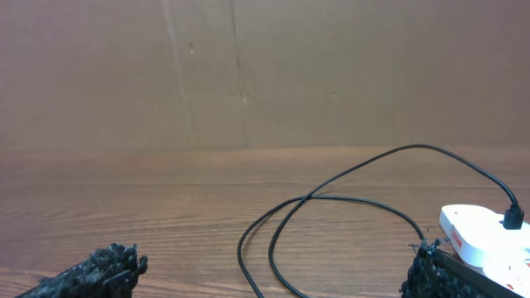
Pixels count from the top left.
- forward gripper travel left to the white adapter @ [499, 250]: 13 cm
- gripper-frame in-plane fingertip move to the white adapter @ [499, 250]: 21 cm to the right / 12 cm down
